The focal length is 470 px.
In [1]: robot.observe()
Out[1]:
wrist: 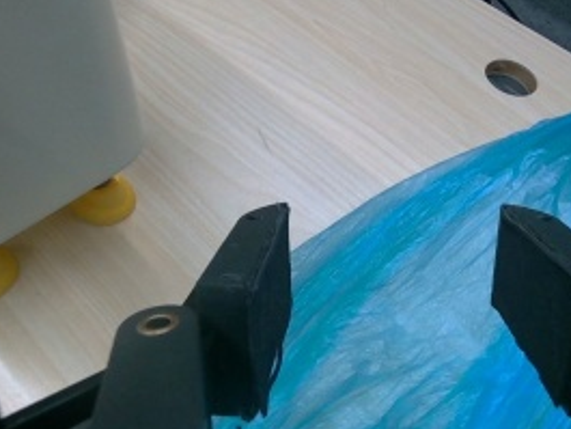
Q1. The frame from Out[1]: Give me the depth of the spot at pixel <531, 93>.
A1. About 15.5 inches.

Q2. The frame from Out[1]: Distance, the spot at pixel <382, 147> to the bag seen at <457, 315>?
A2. Somewhere around 5.6 inches.

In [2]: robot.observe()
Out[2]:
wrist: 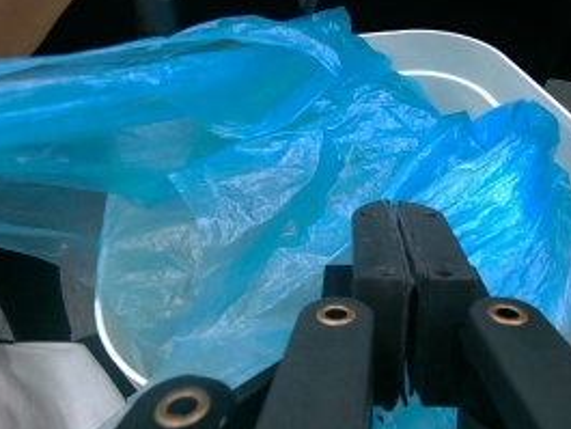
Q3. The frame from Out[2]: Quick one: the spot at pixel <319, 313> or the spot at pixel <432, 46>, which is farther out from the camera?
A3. I think the spot at pixel <432, 46>.

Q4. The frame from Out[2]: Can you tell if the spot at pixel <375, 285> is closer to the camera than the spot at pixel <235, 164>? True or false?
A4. True.

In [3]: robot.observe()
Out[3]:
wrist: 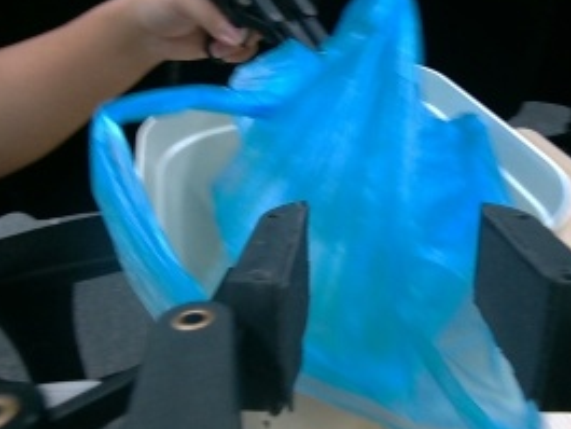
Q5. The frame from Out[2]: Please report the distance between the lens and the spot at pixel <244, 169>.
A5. About 5.6 inches.

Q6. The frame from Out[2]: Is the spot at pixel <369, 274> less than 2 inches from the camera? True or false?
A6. False.

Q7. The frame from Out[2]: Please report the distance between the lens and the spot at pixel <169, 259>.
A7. About 5.3 inches from the camera.

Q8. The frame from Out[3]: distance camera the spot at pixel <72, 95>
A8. The spot at pixel <72, 95> sits about 17.3 inches away.

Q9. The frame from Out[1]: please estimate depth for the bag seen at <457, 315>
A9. I'd estimate 10.8 inches.

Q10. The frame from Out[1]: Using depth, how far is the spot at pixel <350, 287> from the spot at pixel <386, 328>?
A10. About 1.3 inches.

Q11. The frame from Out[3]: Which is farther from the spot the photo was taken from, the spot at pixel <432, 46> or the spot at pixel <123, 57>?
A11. The more distant is the spot at pixel <432, 46>.

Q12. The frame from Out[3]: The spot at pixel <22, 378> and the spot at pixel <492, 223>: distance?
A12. It comes to 56.8 inches.

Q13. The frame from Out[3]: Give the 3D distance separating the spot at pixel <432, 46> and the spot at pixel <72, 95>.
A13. roughly 50.2 inches

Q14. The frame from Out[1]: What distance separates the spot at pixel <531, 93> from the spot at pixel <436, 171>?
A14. That's roughly 6.3 inches.

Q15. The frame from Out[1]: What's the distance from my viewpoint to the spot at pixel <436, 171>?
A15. About 12.3 inches.

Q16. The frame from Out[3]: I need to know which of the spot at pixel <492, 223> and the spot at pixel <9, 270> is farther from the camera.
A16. the spot at pixel <9, 270>

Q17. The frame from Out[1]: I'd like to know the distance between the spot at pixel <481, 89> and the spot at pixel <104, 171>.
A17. Straight line: 12.3 inches.

